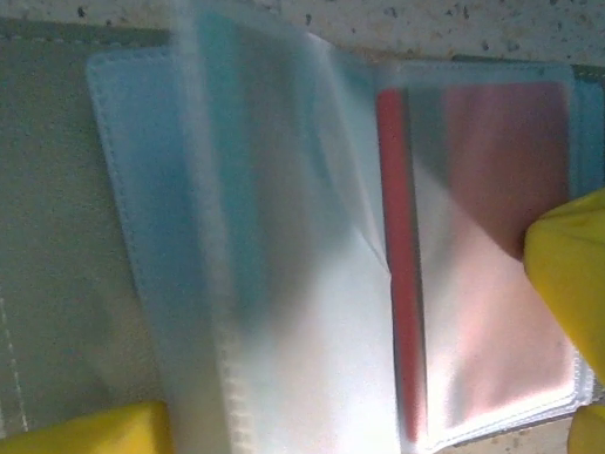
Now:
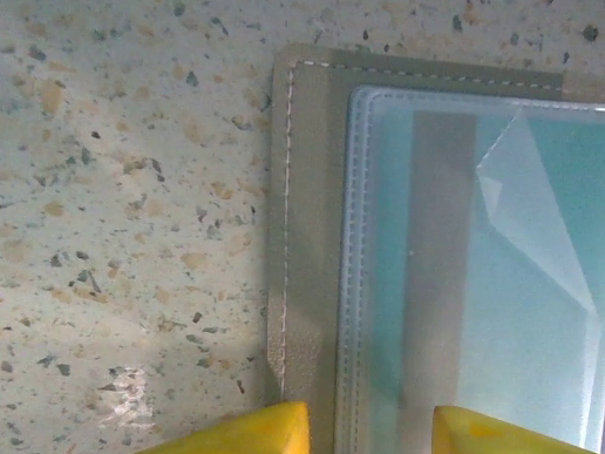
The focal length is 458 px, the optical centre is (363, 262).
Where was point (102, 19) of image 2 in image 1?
out of view
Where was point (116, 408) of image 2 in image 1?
out of view
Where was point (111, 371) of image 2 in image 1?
out of view
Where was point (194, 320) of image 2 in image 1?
out of view
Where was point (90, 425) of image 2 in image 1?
out of view
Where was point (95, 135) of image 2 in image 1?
out of view
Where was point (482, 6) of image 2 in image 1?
out of view
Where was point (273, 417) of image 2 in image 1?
on the gripper
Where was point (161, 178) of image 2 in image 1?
out of view
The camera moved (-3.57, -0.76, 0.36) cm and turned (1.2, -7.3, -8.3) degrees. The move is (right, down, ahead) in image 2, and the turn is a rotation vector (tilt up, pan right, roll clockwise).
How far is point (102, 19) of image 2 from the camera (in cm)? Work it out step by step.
Match in image 1: out of view, so can't triangulate
Estimated depth ~ 8.0 cm
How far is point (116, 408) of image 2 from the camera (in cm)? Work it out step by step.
Match in image 1: out of view, so can't triangulate
Estimated depth ~ 9.2 cm
